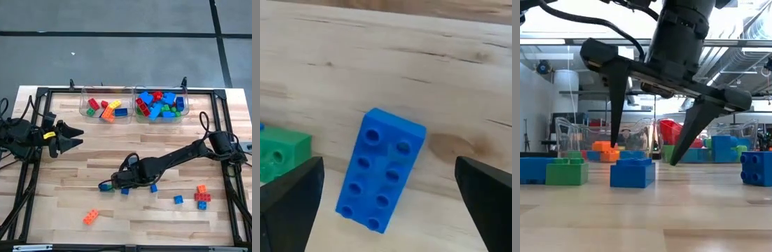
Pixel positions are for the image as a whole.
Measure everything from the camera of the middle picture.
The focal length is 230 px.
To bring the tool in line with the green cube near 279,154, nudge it left.
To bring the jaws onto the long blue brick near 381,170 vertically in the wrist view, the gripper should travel 0.8 cm down.
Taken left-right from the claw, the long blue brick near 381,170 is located 0.5 cm left.
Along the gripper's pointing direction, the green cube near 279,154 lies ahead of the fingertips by 2.7 cm.
